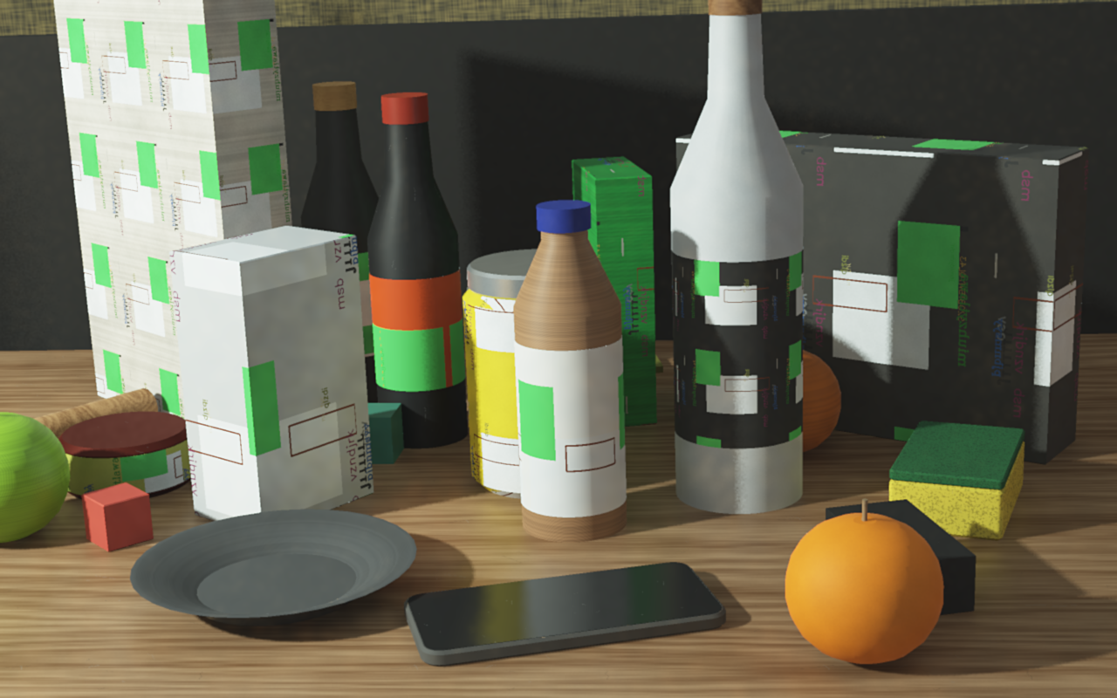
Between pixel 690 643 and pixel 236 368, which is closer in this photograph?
pixel 690 643

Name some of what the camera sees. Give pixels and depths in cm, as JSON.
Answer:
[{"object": "bottle", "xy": [416, 285], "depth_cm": 107.8}]

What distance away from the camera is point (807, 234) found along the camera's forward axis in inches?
42.91

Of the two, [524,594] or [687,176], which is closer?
[524,594]

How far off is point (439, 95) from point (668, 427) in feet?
1.525

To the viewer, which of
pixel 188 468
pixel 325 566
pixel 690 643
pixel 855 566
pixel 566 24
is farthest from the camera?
pixel 566 24

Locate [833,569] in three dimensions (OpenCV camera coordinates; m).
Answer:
(0.124, 0.099, 0.747)

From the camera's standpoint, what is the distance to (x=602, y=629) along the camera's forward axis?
0.802 meters

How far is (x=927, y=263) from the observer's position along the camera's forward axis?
41.16 inches

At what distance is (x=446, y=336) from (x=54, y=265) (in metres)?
0.584

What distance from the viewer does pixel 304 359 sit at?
96.4 centimetres

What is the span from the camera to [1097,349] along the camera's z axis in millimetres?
1284

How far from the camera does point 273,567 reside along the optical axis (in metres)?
0.903

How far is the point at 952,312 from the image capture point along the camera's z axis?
3.423ft

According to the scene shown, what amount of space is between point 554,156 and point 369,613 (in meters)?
0.694

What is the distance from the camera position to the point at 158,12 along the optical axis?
3.547 feet

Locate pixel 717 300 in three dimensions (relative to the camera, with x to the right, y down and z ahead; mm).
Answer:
(90, -27, 938)

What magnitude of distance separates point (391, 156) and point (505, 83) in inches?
15.67
